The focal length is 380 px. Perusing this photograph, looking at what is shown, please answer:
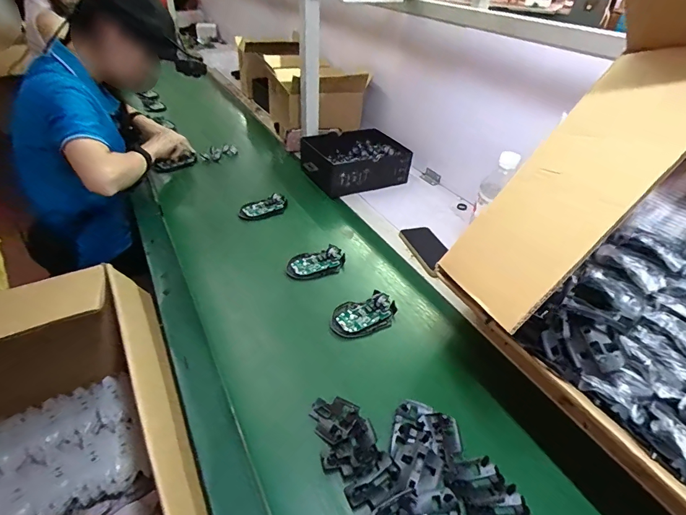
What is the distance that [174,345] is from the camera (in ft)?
1.875

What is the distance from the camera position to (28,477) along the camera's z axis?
658 mm

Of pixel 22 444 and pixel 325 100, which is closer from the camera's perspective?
pixel 22 444

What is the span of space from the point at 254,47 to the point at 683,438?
148.7cm

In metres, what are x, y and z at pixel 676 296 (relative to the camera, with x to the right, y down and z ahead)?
(0.353, 0.041, 0.403)

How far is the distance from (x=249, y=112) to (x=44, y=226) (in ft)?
2.370

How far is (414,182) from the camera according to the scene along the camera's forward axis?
1005 mm

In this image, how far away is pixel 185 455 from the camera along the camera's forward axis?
478mm

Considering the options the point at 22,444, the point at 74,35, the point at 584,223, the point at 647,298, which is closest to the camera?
the point at 584,223

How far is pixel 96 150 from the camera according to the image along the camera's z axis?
78.3 centimetres

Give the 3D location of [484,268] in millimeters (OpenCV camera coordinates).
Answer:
(170, 13, 456)

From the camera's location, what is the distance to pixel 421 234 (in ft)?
2.739

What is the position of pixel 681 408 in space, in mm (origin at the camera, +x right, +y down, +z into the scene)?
(324, 144, 364)

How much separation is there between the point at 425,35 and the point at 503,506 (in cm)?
100.6

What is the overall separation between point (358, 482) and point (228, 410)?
19.1cm

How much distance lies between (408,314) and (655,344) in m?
0.327

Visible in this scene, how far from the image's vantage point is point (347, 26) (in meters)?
1.120

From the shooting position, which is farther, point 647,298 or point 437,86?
point 437,86

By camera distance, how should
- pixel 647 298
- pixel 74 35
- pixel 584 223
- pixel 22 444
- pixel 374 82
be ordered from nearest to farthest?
pixel 584 223 < pixel 647 298 < pixel 22 444 < pixel 74 35 < pixel 374 82

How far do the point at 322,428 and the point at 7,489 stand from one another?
584 mm

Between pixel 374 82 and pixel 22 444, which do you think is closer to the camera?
pixel 22 444

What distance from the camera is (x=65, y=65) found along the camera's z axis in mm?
765

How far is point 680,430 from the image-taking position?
13.93 inches
